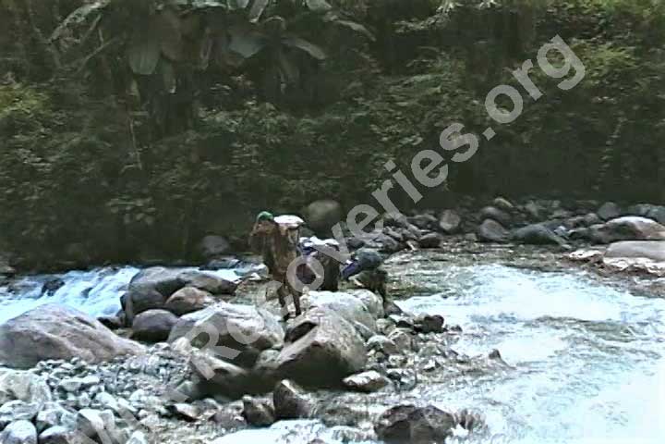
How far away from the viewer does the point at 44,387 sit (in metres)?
5.39

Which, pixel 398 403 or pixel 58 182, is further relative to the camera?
pixel 58 182

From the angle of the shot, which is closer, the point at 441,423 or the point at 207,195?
the point at 441,423

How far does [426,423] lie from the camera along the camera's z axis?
4.59 meters

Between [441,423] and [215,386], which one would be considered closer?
[441,423]

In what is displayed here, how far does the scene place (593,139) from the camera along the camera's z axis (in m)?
11.7

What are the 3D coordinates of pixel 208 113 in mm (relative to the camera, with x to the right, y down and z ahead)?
(-1657, -1447, 11117)

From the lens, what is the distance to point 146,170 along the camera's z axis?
437 inches

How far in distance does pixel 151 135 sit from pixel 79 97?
53.1 inches

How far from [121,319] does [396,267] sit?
2.90m

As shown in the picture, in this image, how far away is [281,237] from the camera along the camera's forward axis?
632 cm

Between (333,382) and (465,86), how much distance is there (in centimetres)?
708

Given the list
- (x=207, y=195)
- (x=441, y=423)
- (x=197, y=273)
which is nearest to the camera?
(x=441, y=423)

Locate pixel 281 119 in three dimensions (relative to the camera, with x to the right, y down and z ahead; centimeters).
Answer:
(-68, -136, 1112)

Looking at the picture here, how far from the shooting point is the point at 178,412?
5.20 metres

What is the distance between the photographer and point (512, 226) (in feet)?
35.3

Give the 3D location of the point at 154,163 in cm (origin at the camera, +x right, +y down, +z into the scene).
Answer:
(-237, -78, 1112)

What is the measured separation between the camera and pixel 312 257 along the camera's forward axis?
281 inches

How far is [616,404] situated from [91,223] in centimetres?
760

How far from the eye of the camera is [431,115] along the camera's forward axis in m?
11.4

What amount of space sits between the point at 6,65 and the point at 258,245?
8720 millimetres

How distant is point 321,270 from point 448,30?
5971 mm

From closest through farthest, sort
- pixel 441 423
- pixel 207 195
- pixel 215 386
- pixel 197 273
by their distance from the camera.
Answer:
1. pixel 441 423
2. pixel 215 386
3. pixel 197 273
4. pixel 207 195
